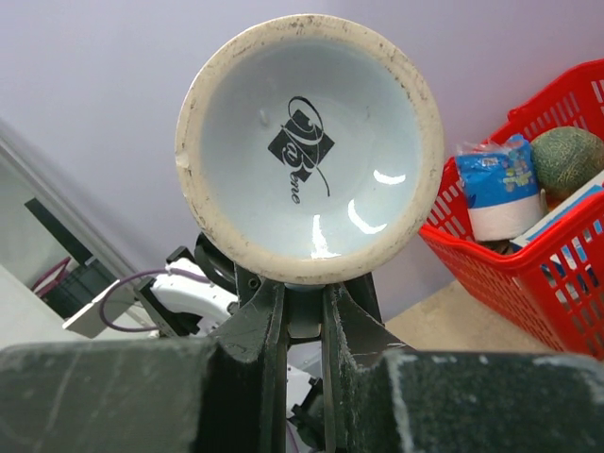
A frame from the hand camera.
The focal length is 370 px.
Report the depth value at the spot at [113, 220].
The depth is 0.753 meters.
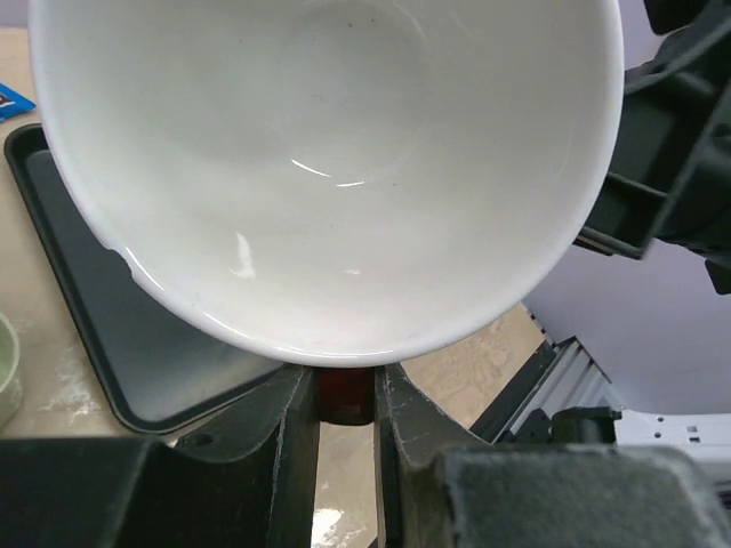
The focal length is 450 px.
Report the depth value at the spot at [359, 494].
The depth is 0.452 meters.
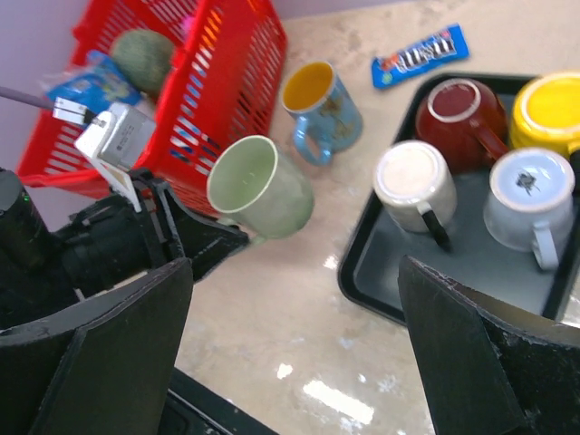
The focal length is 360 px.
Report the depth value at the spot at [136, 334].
The depth is 0.099 meters.
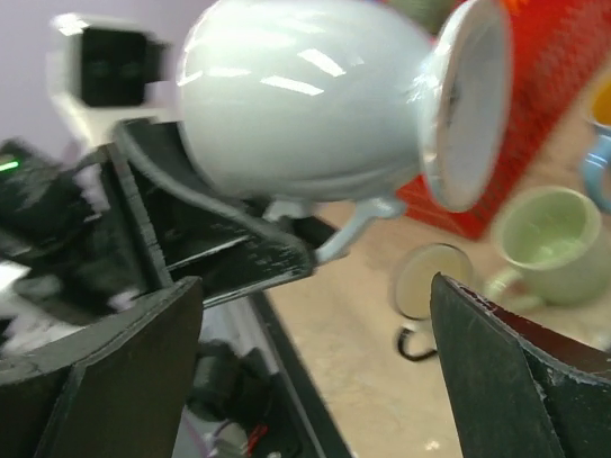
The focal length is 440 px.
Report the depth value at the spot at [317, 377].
The depth is 0.589 meters.
